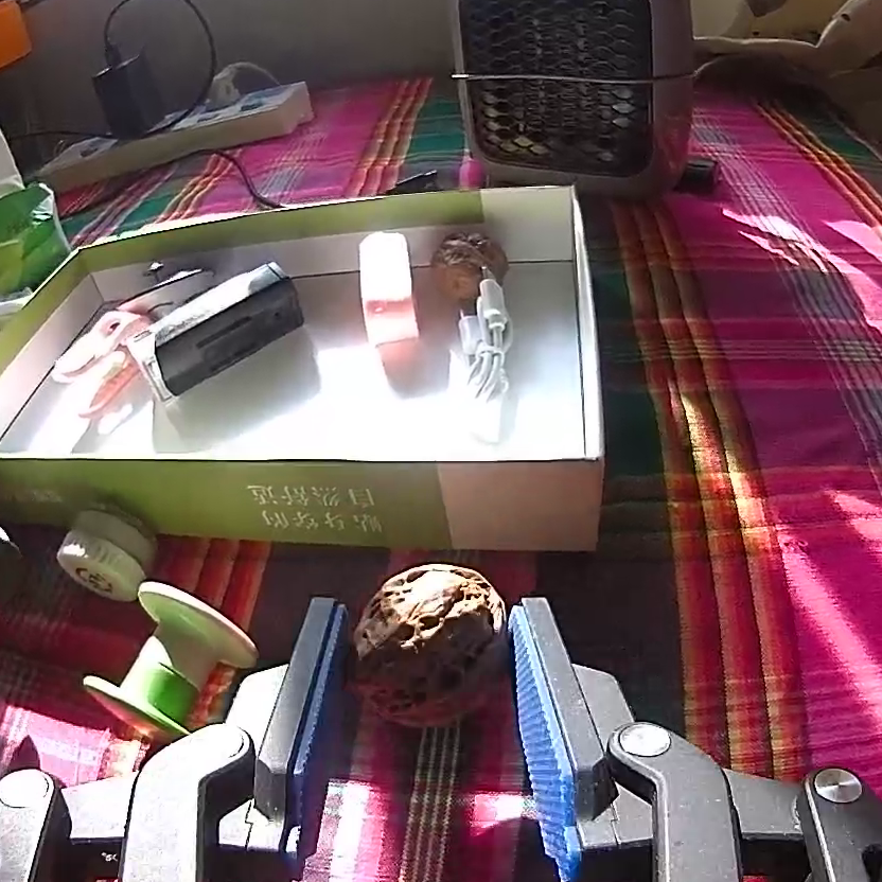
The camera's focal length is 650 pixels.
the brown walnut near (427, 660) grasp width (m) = 0.027
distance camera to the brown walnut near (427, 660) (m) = 0.108
